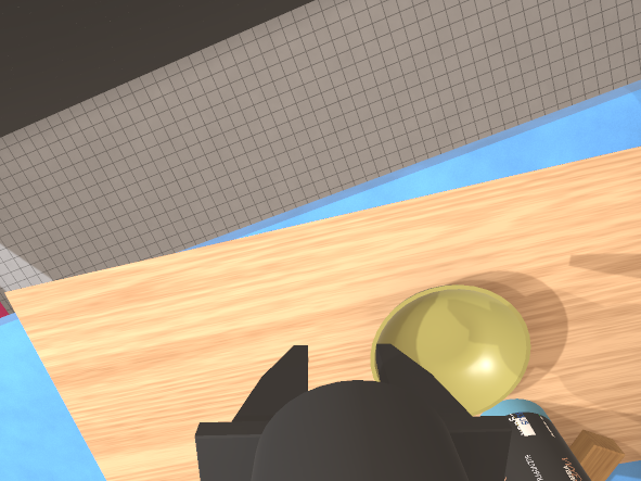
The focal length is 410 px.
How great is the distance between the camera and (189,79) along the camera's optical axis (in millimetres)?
1039

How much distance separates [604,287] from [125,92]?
1106 millimetres

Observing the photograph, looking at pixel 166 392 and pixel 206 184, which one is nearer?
pixel 166 392

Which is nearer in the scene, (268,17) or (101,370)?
(101,370)

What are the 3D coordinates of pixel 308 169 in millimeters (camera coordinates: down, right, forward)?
(-189, -31, 1109)

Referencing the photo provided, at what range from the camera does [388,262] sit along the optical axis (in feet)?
0.988

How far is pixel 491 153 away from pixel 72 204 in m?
1.192

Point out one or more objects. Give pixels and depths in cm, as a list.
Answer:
- bowl [461, 342]: 31.8 cm
- block [597, 455]: 33.4 cm

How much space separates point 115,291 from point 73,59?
58.3cm

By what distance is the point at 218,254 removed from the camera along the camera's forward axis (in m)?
0.302

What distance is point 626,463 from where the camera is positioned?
360 mm

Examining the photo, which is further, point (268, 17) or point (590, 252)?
point (268, 17)

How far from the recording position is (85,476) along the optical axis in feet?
1.238

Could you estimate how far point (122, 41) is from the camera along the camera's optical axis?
713 millimetres

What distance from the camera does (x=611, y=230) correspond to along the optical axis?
0.290m

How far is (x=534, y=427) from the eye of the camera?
0.310 m

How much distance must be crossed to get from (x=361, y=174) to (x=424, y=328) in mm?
833

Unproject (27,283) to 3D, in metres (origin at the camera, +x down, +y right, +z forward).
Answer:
(0.128, -0.866, 1.241)
